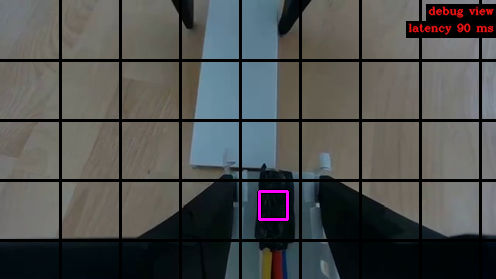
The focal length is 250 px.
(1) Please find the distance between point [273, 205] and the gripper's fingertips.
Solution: 1.1cm
